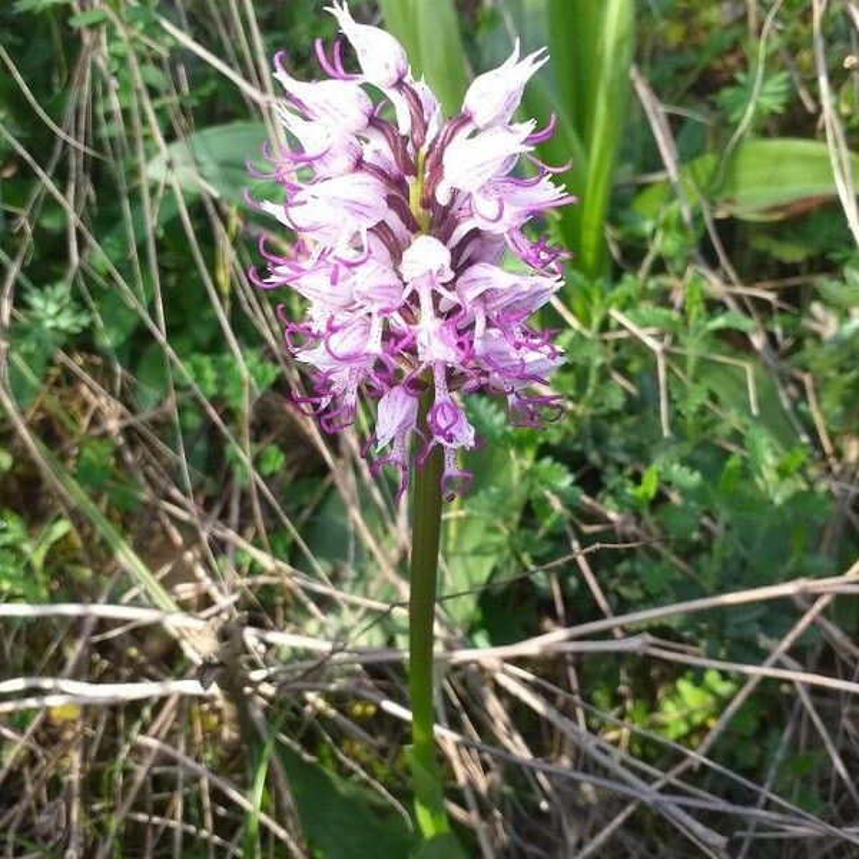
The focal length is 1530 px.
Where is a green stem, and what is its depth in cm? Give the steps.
Location: (425, 634)
Endpoints: (425, 836), (430, 385)
Size in the image = √((430 - 425)² + (836 - 385)²) = 451 px
True size ≈ 7.2 cm
Distance from the camera = focal length × true size / size in the image = 1530 × 7.2 / 451 = 24.4 cm
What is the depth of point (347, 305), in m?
0.217
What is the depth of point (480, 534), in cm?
33.9
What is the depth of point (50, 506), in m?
0.361
